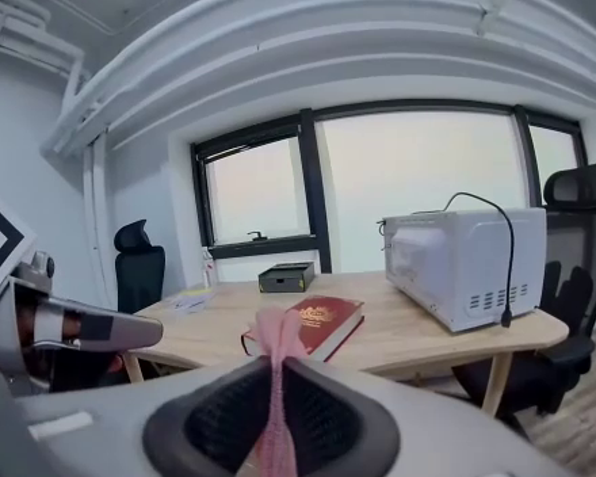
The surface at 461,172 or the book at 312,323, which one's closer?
I'd say the book at 312,323.
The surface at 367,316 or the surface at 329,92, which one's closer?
I'd say the surface at 367,316.
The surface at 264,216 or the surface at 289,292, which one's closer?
I'd say the surface at 289,292.
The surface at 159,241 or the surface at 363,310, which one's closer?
I'd say the surface at 363,310.
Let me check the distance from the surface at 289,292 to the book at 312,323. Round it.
approx 39 centimetres
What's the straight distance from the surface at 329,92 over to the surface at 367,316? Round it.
That's roughly 127 centimetres.
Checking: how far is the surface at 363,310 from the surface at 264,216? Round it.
It comes to 110 centimetres.
